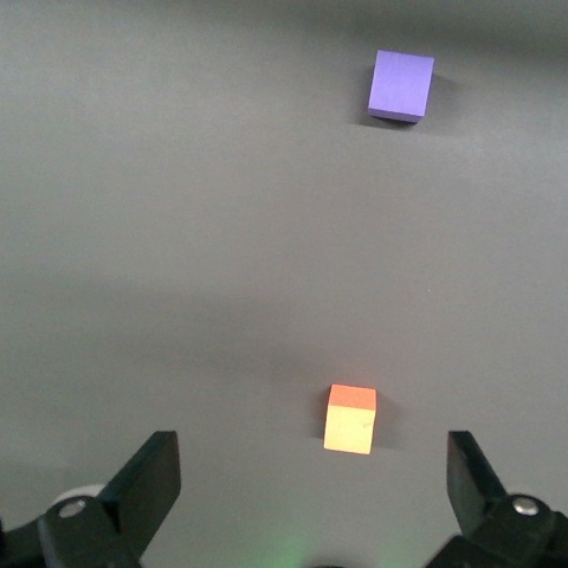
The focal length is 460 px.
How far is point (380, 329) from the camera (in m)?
0.613
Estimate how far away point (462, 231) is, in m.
0.578
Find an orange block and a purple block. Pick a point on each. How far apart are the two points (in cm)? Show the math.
Orange block: at (350, 413), depth ≈ 57.8 cm
Purple block: at (400, 85), depth ≈ 49.4 cm
Offset in the image plane ≈ 38.2 cm
Depth offset = 57.8 - 49.4 = 8.4 cm
Total distance = sqrt(offset in the image plane^2 + depth offset^2) = sqrt(38.2^2 + 8.4^2) = 39.1 cm
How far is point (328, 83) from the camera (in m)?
0.553
